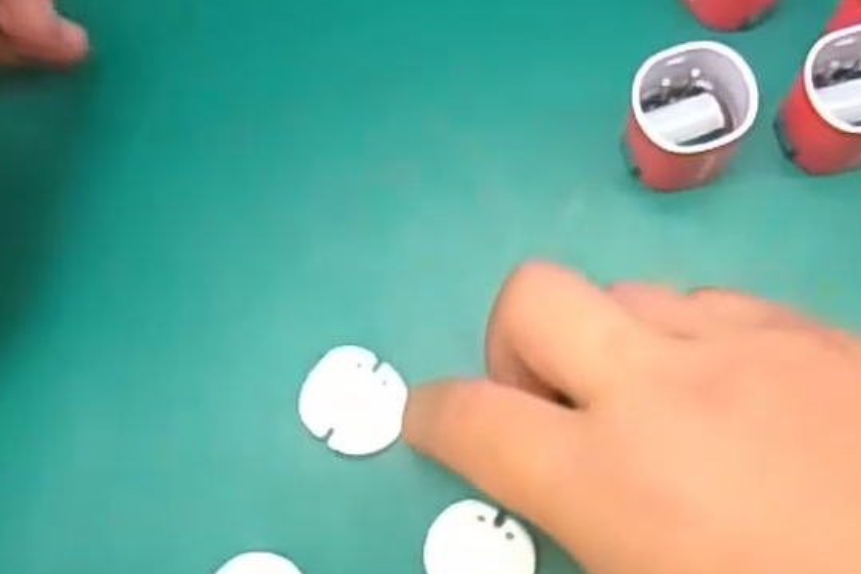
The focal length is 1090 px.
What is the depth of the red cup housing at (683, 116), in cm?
29.0
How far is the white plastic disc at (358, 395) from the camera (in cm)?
28.6
